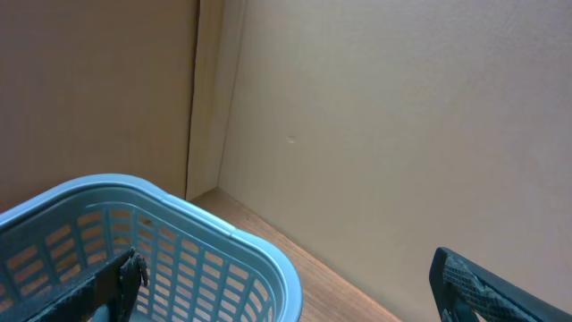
1. Say the depth of pixel (x=306, y=58).
The distance from the camera to pixel (x=306, y=58) is 555 mm.
2. Tell me which of pixel (x=137, y=90) and pixel (x=320, y=272) sits nearer to the lens.
In the comparison between pixel (x=137, y=90) and pixel (x=320, y=272), the closer to the camera is pixel (x=137, y=90).
3. what depth is pixel (x=267, y=211) at
The range from the camera to pixel (x=267, y=211) is 763 mm.
4. From pixel (x=507, y=175), how far is pixel (x=433, y=143)?
As the crow flies, pixel (x=507, y=175) to pixel (x=433, y=143) is 113 mm.
5. Let me check the distance from pixel (x=267, y=211) to pixel (x=306, y=58).
Measured in 3D, the distance from pixel (x=267, y=211) to pixel (x=306, y=58) is 398 mm.
